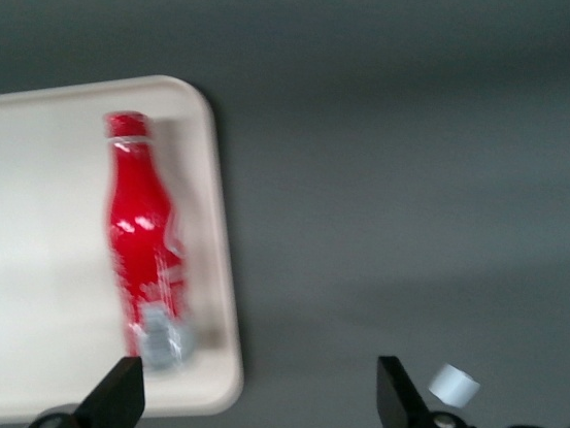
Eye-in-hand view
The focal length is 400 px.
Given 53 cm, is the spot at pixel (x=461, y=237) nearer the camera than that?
Yes.
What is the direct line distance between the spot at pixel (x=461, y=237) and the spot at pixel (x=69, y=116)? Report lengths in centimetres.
32.3 cm.
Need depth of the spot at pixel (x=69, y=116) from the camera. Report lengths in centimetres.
31.4 cm.
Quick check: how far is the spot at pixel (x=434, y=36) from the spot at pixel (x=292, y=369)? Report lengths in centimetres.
28.3 cm.
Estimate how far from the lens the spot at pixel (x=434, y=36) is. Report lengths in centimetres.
29.7 cm.
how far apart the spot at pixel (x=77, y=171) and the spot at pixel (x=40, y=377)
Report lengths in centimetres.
18.2 cm.
